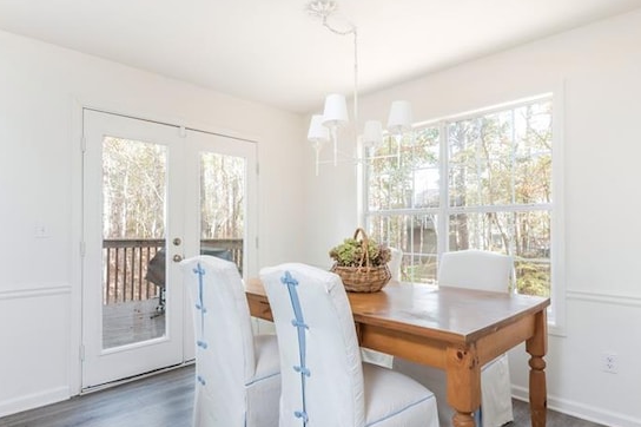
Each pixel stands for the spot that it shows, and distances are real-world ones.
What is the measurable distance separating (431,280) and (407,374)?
1.17 m

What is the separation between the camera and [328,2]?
2.22 m

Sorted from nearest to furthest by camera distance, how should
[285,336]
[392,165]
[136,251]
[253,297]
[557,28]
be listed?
[285,336]
[253,297]
[557,28]
[136,251]
[392,165]

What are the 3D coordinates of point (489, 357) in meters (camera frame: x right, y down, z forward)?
(0.64, 0.55, 1.55)

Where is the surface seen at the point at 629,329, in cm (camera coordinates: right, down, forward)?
(173, 65, 231)

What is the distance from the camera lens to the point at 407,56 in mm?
2912

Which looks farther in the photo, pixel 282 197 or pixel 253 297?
pixel 282 197

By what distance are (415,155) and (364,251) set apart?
1624mm

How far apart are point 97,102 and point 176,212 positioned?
3.18 feet

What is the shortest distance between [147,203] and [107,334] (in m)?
1.00

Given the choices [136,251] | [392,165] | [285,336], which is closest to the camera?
[285,336]

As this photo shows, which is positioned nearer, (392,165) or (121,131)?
(121,131)

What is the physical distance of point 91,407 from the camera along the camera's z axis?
8.10ft

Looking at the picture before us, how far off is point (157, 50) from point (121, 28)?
0.31 meters

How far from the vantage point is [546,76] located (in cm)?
268

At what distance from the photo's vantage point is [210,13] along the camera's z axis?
7.60 feet

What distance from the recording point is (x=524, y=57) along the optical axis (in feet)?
9.12

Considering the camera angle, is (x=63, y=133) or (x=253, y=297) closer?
(x=253, y=297)

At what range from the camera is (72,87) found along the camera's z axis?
2743 millimetres

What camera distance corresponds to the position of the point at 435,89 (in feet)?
10.6

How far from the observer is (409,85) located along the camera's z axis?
3.40 metres

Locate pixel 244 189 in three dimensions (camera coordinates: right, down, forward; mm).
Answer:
(-716, -223, 3795)

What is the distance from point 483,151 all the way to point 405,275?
1.16 metres
